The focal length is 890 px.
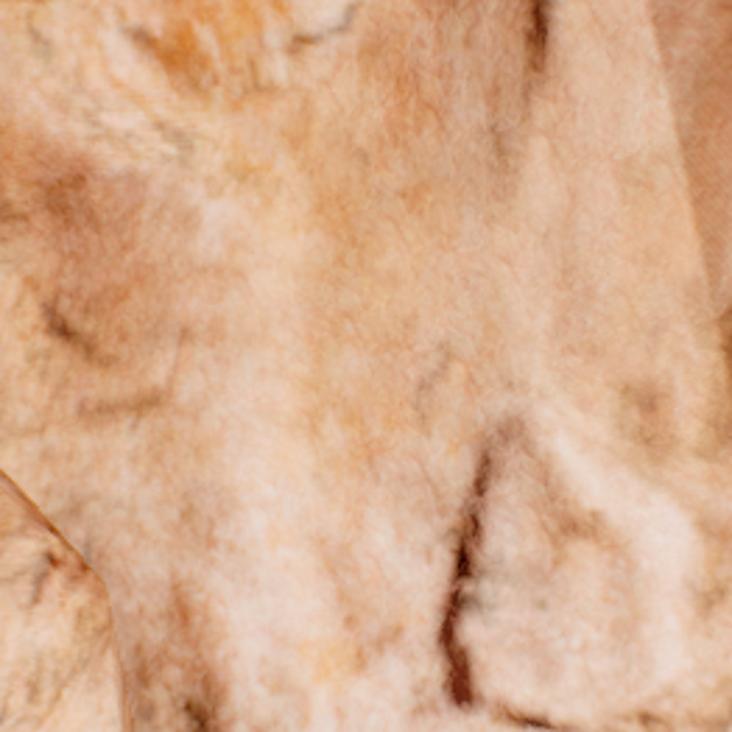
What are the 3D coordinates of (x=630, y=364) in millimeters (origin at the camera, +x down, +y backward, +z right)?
(-6, -3350, 1013)

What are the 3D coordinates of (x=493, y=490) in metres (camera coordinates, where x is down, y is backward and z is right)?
(0.48, -3.47, 0.51)

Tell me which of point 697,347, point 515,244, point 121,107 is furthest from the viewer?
point 121,107

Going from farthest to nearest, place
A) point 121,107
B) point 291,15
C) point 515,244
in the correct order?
point 121,107 → point 291,15 → point 515,244

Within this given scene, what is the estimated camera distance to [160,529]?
381cm

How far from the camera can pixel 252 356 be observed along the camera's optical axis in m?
3.73

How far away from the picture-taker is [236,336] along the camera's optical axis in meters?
3.76

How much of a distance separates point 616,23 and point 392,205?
109 cm

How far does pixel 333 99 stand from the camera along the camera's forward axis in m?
3.68

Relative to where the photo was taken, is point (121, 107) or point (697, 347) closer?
point (697, 347)

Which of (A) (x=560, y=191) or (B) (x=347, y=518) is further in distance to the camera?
(B) (x=347, y=518)

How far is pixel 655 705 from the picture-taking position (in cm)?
341

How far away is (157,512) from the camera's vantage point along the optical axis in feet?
12.5

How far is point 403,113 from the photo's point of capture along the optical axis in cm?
359

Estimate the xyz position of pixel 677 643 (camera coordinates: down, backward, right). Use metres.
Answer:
(1.06, -3.36, 1.20)

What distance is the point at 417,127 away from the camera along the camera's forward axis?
11.7 ft

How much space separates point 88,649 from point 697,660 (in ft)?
7.24

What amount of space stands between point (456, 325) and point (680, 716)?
1.75 m

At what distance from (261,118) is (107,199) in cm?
87

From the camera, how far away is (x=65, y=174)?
14.0 ft

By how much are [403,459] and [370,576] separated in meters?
0.49

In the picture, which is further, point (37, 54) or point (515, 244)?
point (37, 54)

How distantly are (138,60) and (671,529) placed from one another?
3.01 metres
